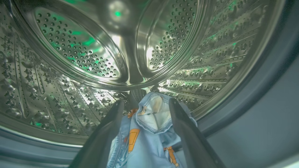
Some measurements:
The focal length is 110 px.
camera to pixel (42,158) distance pls -> Pixel (42,158) sits about 0.139 meters away.
camera to pixel (57,161) distance pls -> Pixel (57,161) sits about 0.150 meters away.
camera to pixel (55,151) distance pls -> Pixel (55,151) sits about 0.157 meters away.
camera to pixel (34,146) distance pls -> Pixel (34,146) sits about 0.139 meters away.
